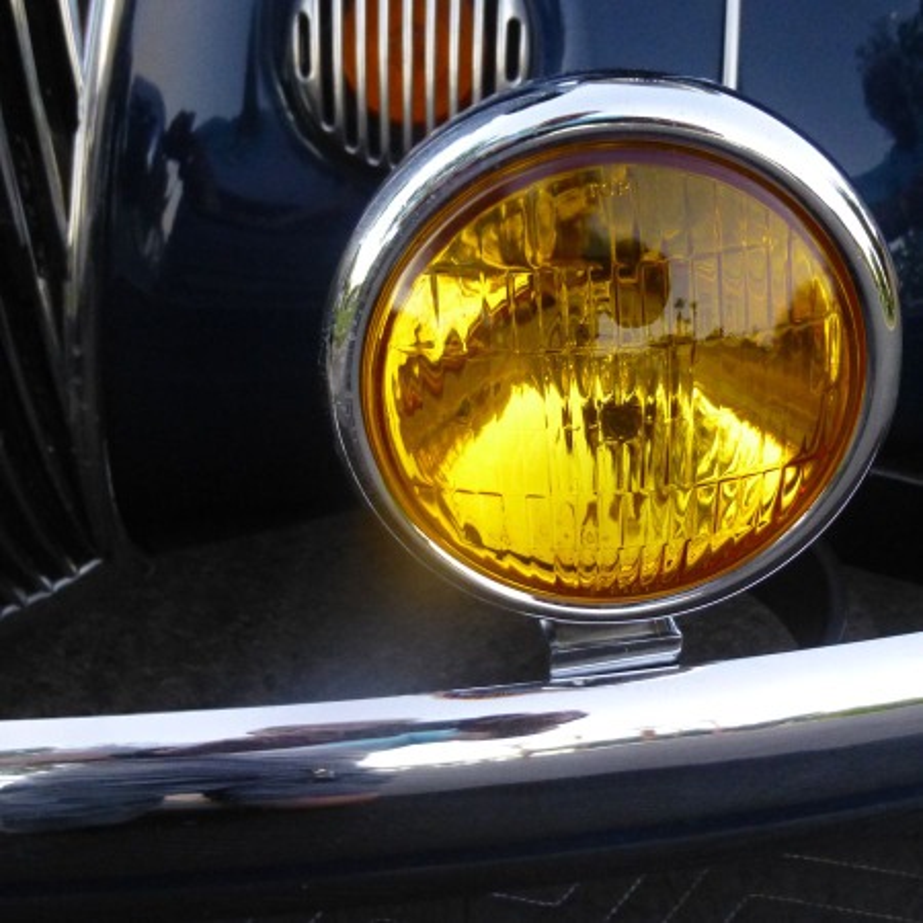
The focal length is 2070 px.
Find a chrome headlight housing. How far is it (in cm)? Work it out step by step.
Position in the image: (612, 349)
Endpoints: (337, 423), (891, 271)
Span in pixels = √((891 − 337)² + (423 − 271)²) = 574 px
Real span ≈ 17.2 cm
Depth = focal length × real span / span in pixels = 2070 × 17.2 / 574 = 62.0 cm
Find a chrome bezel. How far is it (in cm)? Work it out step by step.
Position in the image: (614, 122)
Endpoints: (335, 286), (893, 277)
Span in pixels = √((893 − 335)² + (286 − 277)²) = 558 px
Real span ≈ 16.3 cm
Depth = focal length × real span / span in pixels = 2070 × 16.3 / 558 = 60.5 cm
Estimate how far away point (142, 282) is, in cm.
79.4
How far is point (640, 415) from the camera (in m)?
0.626
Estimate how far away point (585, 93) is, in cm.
59.7
